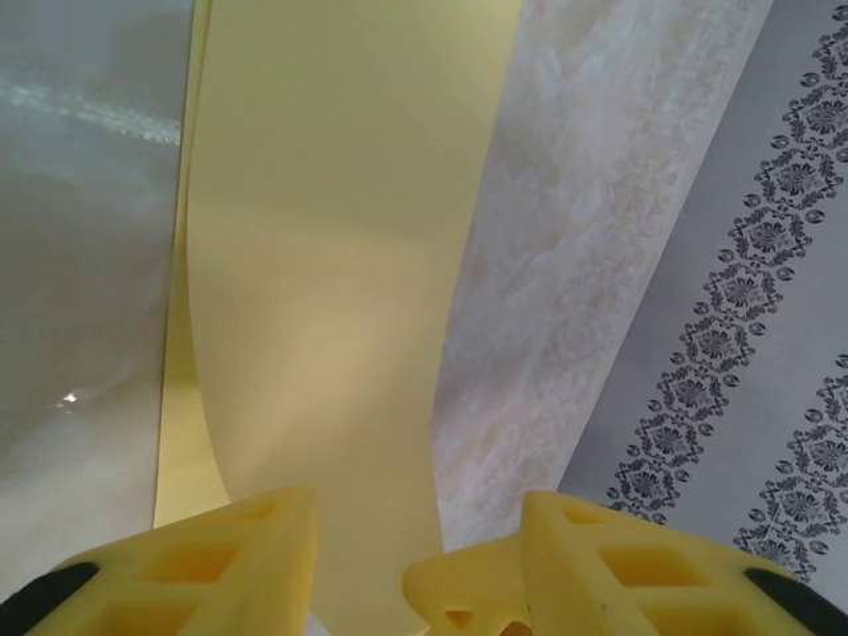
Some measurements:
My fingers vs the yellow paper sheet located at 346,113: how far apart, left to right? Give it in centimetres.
left by 1.6 cm
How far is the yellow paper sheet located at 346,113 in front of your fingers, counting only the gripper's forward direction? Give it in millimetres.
~50 mm
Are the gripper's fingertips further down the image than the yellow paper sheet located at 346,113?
yes
